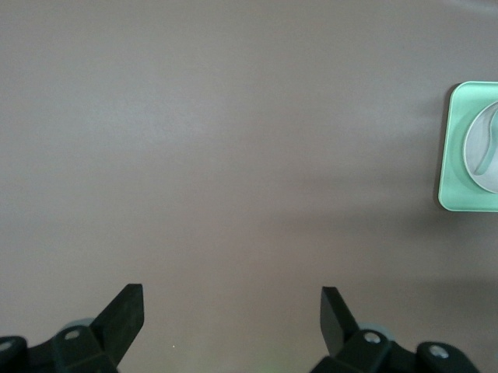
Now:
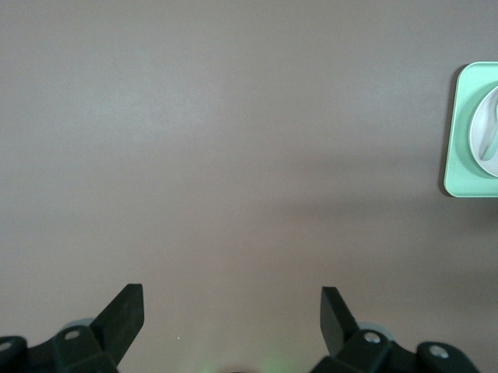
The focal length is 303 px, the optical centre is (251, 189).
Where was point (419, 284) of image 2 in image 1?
[415, 297]
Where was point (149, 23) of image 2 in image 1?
[156, 37]
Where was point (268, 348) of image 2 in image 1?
[263, 358]
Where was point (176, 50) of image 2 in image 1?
[181, 62]
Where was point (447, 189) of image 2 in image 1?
[441, 203]
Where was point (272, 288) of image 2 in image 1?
[269, 297]
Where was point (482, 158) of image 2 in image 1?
[475, 173]
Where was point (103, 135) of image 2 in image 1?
[107, 142]
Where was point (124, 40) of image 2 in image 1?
[131, 51]
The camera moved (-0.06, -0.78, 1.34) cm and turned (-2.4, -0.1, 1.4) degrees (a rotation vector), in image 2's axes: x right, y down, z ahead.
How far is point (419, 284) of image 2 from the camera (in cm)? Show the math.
Match in image 1: (415, 297)
Lens distortion: small
Without the rotation = (415, 297) rotated by (2.4, 0.1, -1.4) degrees = (416, 279)
Shift in y = 279 − 284 = -5 px, too small to triangulate
Depth ≈ 66.6 cm
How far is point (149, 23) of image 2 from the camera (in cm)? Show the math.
Match in image 1: (156, 37)
Lens distortion: small
Without the rotation = (156, 37) rotated by (2.4, 0.1, -1.4) degrees = (151, 23)
Shift in x = 151 − 149 = 2 px, too small to triangulate
Depth ≈ 55.8 cm
